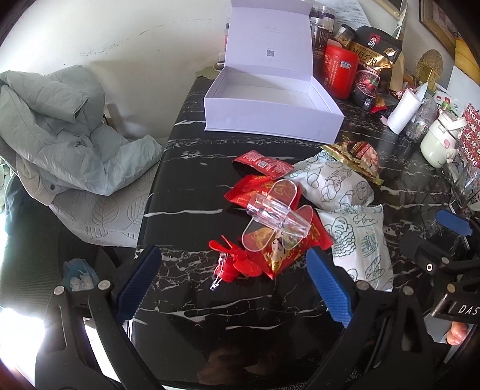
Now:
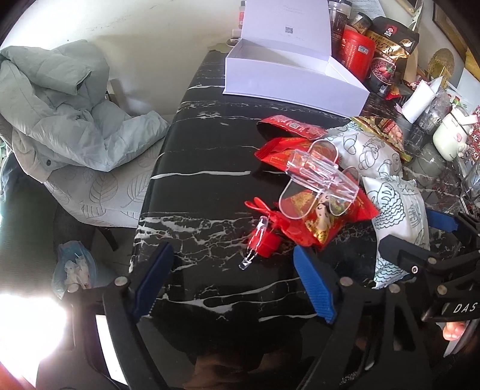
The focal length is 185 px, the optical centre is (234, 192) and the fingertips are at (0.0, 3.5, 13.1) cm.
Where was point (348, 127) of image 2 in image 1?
[318, 157]
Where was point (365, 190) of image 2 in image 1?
[322, 223]
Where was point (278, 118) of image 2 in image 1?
[249, 157]
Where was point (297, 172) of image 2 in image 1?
[255, 213]
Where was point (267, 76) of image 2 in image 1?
[242, 113]
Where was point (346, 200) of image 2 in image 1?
[298, 236]
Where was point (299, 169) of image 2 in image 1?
[257, 211]
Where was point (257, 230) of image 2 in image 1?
[219, 263]
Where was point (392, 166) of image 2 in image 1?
[355, 196]
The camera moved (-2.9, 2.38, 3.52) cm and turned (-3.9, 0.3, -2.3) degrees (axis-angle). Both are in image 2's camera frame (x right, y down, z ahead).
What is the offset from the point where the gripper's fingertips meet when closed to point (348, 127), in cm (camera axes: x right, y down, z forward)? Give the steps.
Match in image 1: (318, 157)
Lens distortion: too large to triangulate
Depth by eye ≈ 19.4 cm
Right of the camera ≈ 14.6 cm
Down from the camera ≈ -8.2 cm
Offset = (right, down, depth) - fingertips = (14.6, -8.2, 19.4) - (0.0, 3.5, 13.1) = (14.6, -11.7, 6.3) cm
Between the fingers? no
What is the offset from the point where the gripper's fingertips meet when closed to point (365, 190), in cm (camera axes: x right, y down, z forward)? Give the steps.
Match in image 1: (322, 223)
Lens distortion: too large to triangulate
Depth by eye ≈ 12.6 cm
Right of the camera ≈ 11.0 cm
Down from the camera ≈ -0.2 cm
Offset = (right, down, depth) - fingertips = (11.0, -0.2, 12.6) - (0.0, 3.5, 13.1) = (11.0, -3.7, -0.5) cm
Between the fingers? no
